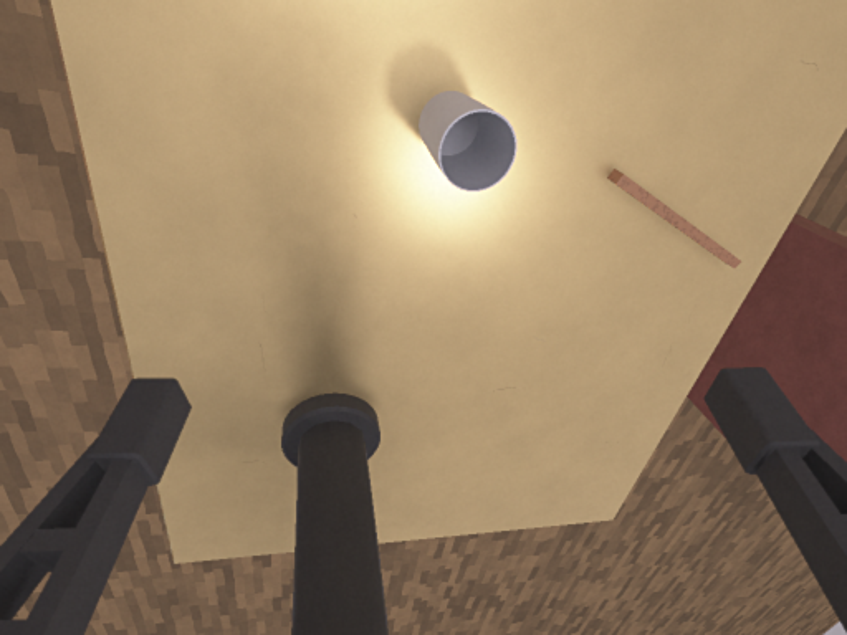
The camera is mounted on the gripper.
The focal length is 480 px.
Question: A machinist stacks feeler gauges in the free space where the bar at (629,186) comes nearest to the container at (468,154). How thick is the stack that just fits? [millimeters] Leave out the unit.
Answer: 111

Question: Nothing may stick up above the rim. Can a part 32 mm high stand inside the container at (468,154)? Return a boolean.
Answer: true

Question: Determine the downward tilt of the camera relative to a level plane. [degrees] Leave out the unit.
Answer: 54

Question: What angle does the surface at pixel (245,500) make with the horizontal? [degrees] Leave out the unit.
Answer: 0

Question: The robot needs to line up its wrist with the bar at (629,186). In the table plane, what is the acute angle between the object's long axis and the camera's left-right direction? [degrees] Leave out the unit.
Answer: 32

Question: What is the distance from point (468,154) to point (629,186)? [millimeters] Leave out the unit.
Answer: 129

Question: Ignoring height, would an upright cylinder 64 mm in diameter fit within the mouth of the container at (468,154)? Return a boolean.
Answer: false

